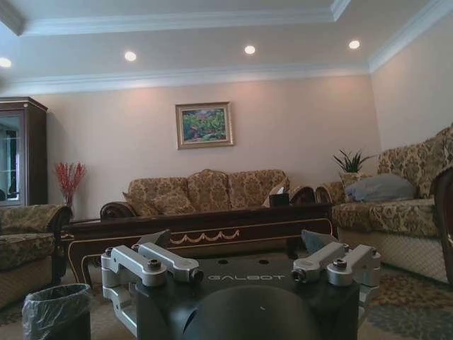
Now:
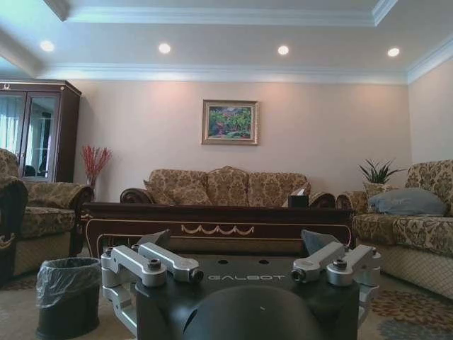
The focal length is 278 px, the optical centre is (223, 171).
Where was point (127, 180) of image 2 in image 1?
[105, 194]
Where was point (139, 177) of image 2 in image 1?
[117, 190]
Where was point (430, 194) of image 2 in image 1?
[400, 178]
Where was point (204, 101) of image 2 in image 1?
[177, 106]
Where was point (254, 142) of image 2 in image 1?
[230, 142]
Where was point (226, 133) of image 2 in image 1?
[201, 136]
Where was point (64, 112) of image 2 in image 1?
[31, 130]
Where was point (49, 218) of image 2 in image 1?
[27, 245]
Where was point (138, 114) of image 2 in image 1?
[110, 125]
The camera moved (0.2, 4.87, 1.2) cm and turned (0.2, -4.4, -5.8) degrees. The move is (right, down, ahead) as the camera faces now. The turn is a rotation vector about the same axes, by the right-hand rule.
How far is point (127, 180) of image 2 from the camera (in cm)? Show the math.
Match in image 1: (105, 194)
Lens distortion: small
Corrected for the turn = (105, 194) rotated by (-0.2, 4.4, 5.8) degrees = (128, 184)
Parallax in y = 184 - 180 = 4 px, too small to triangulate
Estimated depth: about 391.4 cm
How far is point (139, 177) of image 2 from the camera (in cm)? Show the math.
Match in image 1: (117, 190)
Lens distortion: small
Corrected for the turn = (117, 190) rotated by (-0.2, 4.4, 5.8) degrees = (139, 181)
Parallax in y = 181 - 177 = 4 px, too small to triangulate
Estimated depth: about 391.9 cm
